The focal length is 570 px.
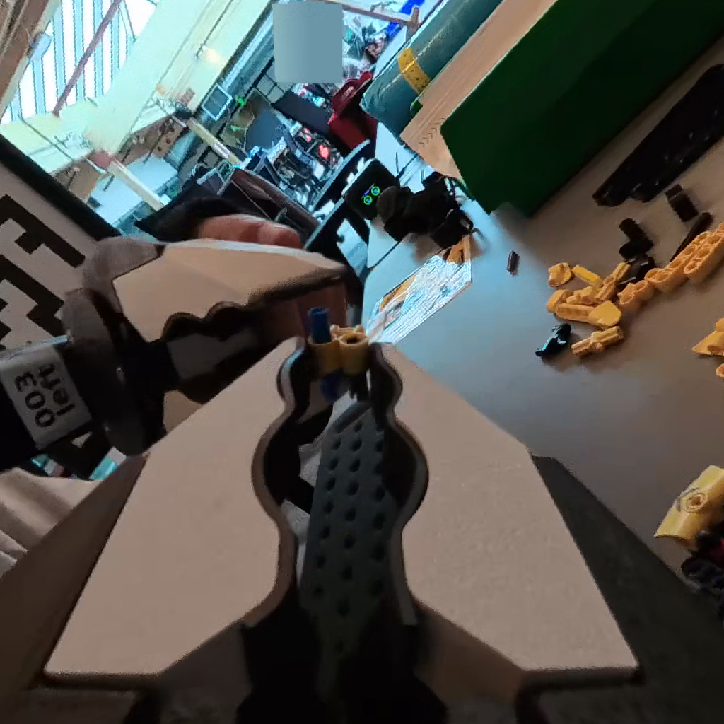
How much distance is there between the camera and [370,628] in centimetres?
24.7

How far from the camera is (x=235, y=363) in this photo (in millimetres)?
226

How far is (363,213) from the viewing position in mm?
916

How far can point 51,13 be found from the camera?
4.70 meters

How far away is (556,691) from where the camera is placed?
6.0cm

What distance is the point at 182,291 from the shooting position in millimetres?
177

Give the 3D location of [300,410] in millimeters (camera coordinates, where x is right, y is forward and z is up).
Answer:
(-14, 126, -11)

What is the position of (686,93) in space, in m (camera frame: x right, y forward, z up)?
(0.216, 0.403, 0.176)

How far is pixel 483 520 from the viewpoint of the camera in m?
0.08

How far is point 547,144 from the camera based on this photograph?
435 mm

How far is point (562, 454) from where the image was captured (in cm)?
26.3

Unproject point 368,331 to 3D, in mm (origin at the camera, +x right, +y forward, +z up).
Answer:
(5, 594, 28)
